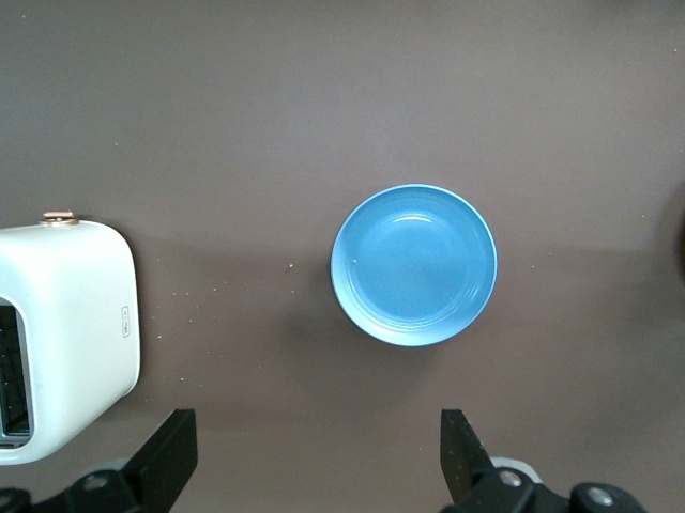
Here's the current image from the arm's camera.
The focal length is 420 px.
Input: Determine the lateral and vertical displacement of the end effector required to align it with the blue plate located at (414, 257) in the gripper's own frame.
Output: 9.5 cm right / 3.6 cm up
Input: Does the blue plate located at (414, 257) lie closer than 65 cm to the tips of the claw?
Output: Yes
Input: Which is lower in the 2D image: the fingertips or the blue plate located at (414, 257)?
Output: The fingertips
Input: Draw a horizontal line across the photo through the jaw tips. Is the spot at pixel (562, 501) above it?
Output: No
